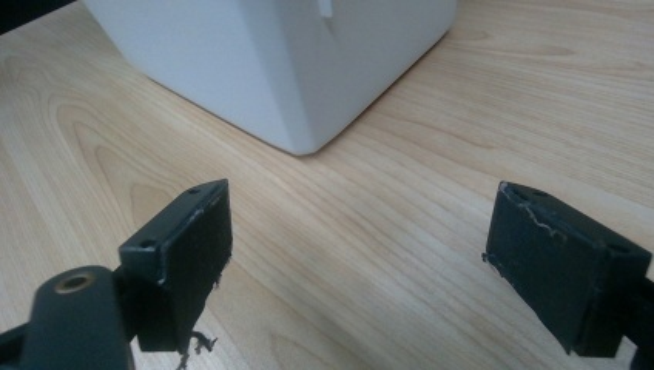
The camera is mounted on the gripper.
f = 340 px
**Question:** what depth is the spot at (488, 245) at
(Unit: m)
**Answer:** 0.095 m, roughly.

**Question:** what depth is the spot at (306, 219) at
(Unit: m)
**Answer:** 0.156 m, roughly.

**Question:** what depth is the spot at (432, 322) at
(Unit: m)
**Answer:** 0.118 m, roughly.

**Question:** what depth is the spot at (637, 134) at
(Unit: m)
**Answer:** 0.152 m, roughly.

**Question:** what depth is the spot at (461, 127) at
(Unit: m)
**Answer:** 0.175 m, roughly.

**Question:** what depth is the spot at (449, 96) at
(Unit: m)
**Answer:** 0.191 m, roughly.

